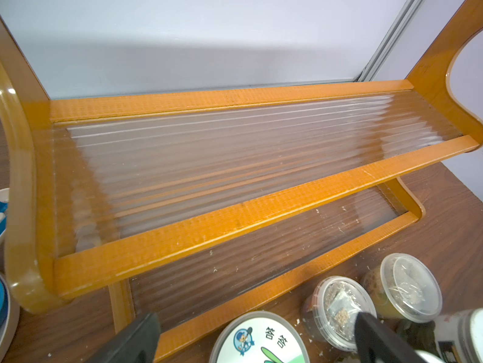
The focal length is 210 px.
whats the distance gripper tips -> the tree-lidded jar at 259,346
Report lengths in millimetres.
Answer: ~98 mm.
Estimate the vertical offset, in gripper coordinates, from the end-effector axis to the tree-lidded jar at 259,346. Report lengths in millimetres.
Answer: 92 mm down.
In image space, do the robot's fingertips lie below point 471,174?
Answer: Yes.
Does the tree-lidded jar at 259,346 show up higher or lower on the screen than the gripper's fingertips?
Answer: Lower.
